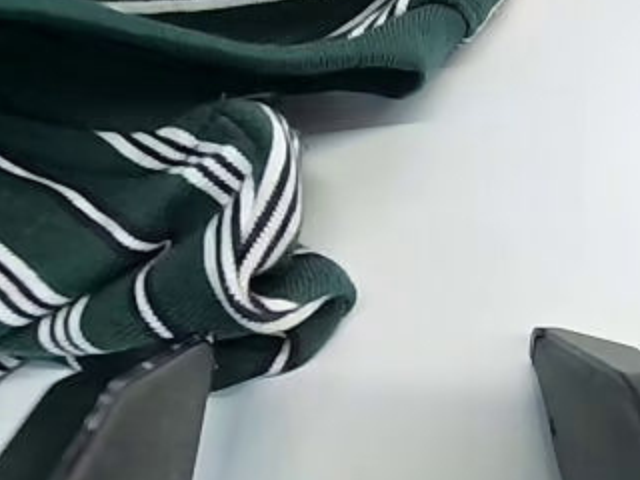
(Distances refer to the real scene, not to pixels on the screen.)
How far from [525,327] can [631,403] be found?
41 mm

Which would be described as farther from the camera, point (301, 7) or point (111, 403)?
point (301, 7)

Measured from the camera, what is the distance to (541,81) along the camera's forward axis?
12.9 cm

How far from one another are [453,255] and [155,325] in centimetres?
5.6

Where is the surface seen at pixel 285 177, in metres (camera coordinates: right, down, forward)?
(-0.006, -0.011, 0.111)

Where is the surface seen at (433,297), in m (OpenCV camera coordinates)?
(0.021, 0.011, 0.112)

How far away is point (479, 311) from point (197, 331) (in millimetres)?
50

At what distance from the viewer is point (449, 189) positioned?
0.12m

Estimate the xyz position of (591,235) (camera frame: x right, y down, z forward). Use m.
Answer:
(0.049, -0.001, 0.109)

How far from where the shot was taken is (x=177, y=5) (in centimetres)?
12.4

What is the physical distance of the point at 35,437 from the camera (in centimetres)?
6.4

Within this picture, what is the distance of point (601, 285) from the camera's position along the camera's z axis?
103mm

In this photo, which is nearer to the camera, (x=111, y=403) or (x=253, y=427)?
(x=111, y=403)

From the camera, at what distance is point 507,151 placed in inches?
4.85

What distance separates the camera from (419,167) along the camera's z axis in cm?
12.7

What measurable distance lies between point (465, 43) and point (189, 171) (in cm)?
6.7

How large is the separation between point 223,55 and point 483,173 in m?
0.05

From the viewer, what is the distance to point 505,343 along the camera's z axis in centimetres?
10.4

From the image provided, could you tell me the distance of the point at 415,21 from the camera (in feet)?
0.42

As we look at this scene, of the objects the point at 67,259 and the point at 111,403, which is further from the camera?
the point at 67,259

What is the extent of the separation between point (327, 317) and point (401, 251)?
0.02 m
